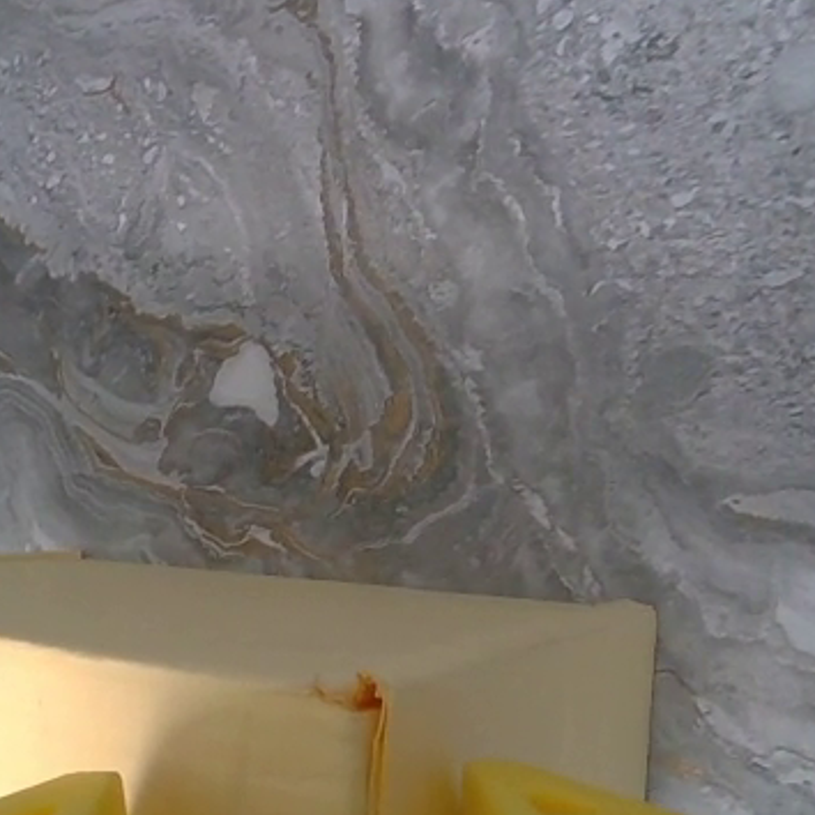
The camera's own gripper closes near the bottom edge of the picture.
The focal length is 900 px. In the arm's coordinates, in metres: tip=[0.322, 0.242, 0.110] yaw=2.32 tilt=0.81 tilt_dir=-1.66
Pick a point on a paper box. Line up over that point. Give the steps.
Paper box: at (286, 721)
Where the gripper would land: (291, 808)
Gap right in the picture ≈ 0.004 m
Gap up in the picture ≈ 0.010 m
Picture right, in the arm's axes = (cos(yaw), sin(yaw)) = (cos(2.32), sin(2.32)) = (-0.681, 0.732)
Picture up, in the arm's axes = (-sin(yaw), cos(yaw)) = (-0.732, -0.681)
Move = gap right × picture right + gap up × picture up = 0.004 × (-0.681, 0.732) + 0.010 × (-0.732, -0.681) = (-0.010, -0.004) m
Goal = tip + move = (0.322, 0.242) + (-0.010, -0.004) = (0.312, 0.238) m
Length of the move = √((-0.010)² + (-0.004)²) = 0.011 m
Lined up before the move (within 0.02 m)? 0.011 < 0.02, so yes
